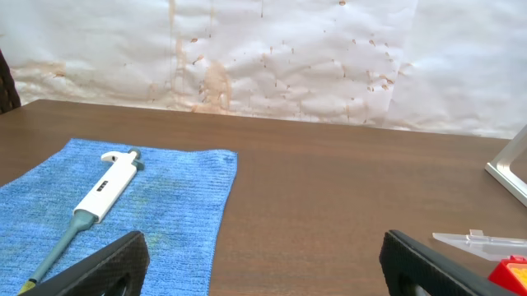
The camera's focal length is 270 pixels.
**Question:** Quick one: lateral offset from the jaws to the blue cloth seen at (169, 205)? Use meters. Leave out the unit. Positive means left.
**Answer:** +0.123

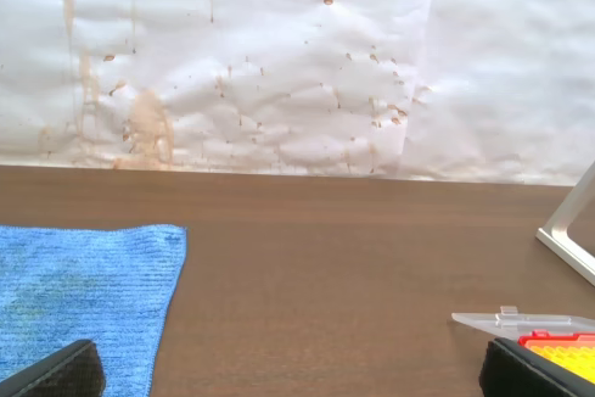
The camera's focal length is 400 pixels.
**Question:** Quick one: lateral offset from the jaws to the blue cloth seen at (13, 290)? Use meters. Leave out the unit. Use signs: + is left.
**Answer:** +0.242

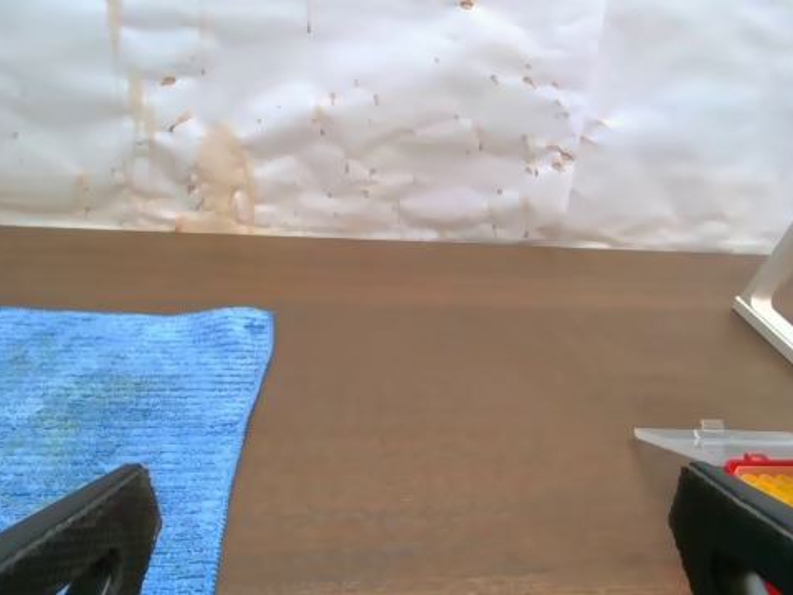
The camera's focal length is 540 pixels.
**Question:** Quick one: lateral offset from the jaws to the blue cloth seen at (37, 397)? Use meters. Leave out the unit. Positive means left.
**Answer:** +0.242

